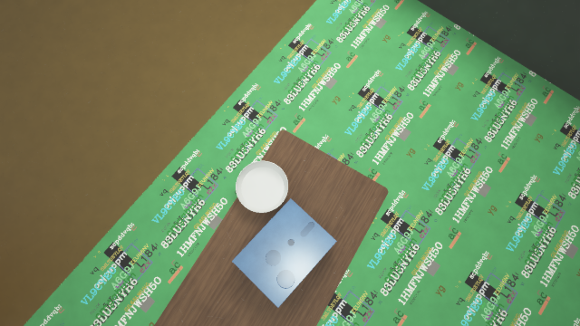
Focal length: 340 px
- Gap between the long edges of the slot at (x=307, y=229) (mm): 14
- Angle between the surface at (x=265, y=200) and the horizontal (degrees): 0
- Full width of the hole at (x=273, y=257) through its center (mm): 33
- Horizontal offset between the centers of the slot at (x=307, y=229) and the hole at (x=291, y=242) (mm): 45
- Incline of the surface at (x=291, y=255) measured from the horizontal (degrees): 0
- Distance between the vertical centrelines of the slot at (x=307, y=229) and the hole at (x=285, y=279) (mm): 111
